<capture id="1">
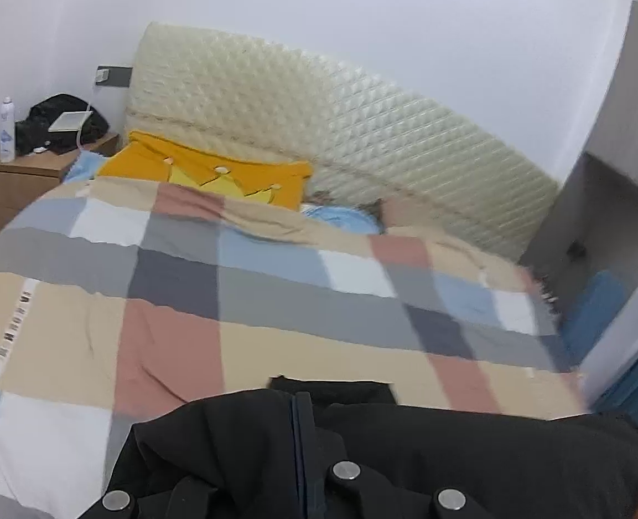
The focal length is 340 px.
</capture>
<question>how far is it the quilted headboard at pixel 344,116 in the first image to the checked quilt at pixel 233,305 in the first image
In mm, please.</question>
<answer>Roughly 797 millimetres in a straight line.</answer>
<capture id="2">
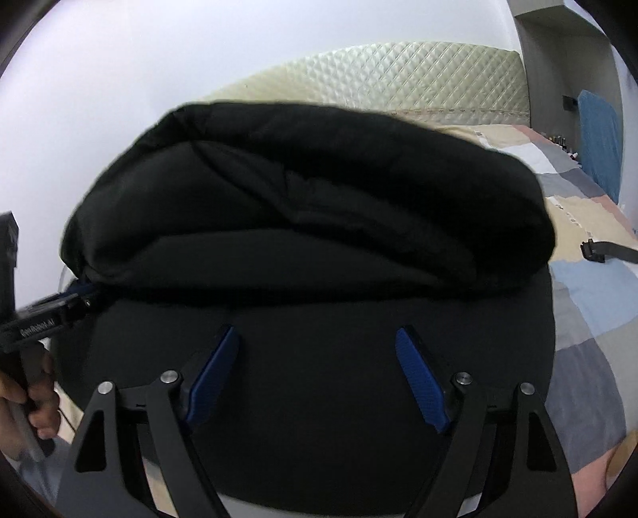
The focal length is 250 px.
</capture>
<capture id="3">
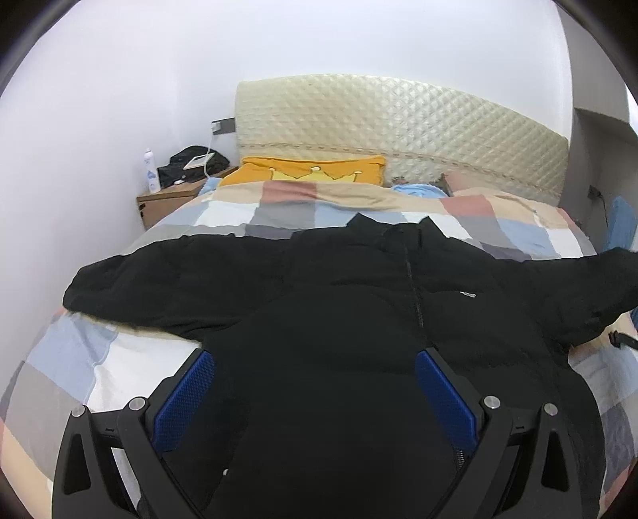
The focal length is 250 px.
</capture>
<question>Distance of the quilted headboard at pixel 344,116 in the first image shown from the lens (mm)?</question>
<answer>1112 millimetres or so.</answer>
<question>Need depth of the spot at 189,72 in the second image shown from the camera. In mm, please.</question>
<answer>I'd estimate 992 millimetres.</answer>
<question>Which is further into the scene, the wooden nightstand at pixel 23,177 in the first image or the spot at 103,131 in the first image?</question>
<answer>The spot at 103,131 in the first image, it's more distant.</answer>
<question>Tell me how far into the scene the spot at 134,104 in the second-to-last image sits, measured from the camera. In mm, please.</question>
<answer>1037 millimetres from the camera.</answer>
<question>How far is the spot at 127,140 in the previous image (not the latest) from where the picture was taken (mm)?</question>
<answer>Roughly 1073 millimetres.</answer>
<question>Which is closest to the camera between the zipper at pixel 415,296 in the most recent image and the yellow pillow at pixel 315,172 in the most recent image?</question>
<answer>The zipper, it seems.</answer>
